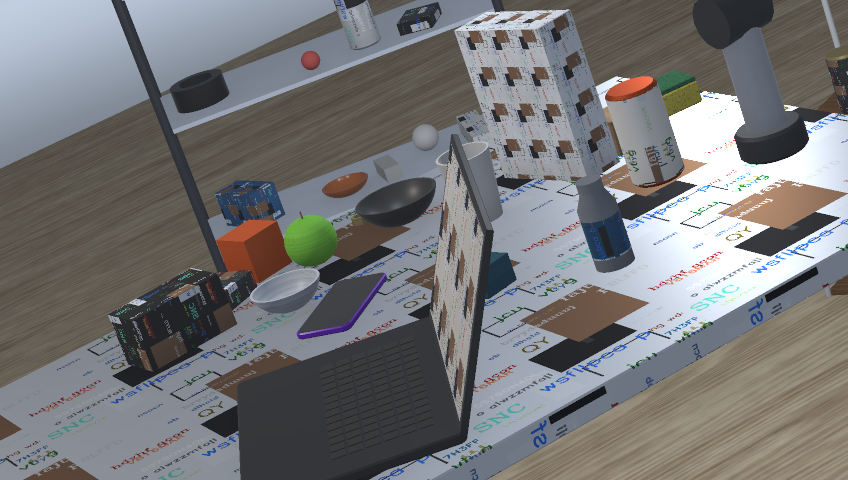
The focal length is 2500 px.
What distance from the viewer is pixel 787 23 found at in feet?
20.782

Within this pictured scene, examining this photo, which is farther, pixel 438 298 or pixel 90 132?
pixel 90 132

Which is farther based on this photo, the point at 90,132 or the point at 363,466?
the point at 90,132

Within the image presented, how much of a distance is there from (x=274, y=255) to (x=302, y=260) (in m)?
0.062

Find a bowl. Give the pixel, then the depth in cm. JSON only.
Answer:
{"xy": [397, 202], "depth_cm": 326.5}

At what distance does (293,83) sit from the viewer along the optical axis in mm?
5034

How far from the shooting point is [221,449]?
2.716 metres

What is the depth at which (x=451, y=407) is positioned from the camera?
2.582 m

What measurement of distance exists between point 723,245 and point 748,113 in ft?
0.833

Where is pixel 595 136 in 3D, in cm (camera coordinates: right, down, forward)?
(21.4, -12.9, 312.7)

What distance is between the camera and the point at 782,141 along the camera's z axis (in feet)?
9.704

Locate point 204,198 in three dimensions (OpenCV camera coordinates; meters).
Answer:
(-0.580, -0.110, 6.618)

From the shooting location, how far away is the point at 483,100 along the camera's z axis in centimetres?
320.4

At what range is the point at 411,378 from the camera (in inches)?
105.81

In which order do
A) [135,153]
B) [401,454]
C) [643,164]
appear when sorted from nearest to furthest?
[401,454], [643,164], [135,153]

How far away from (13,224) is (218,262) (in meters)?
2.043

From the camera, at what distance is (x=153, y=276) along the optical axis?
20.162 ft

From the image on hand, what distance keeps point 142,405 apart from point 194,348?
0.143m
